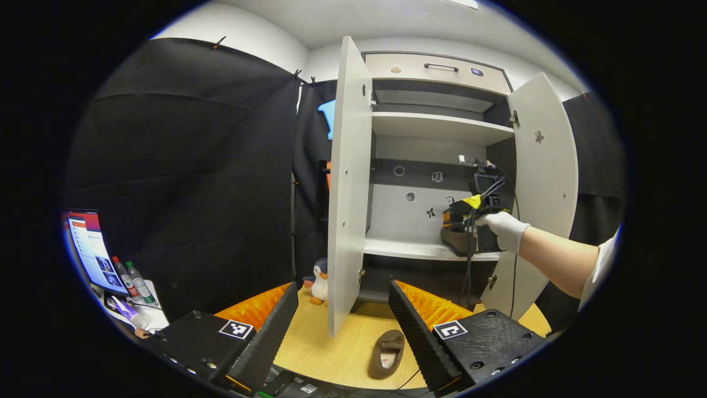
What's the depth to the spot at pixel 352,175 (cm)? 36.2
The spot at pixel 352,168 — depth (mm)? 357
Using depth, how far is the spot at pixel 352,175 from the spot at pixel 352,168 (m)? 0.016
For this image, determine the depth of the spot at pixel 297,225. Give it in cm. 124.2
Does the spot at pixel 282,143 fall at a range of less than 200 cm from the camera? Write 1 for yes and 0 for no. 1
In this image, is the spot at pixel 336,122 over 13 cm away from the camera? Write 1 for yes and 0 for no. 1
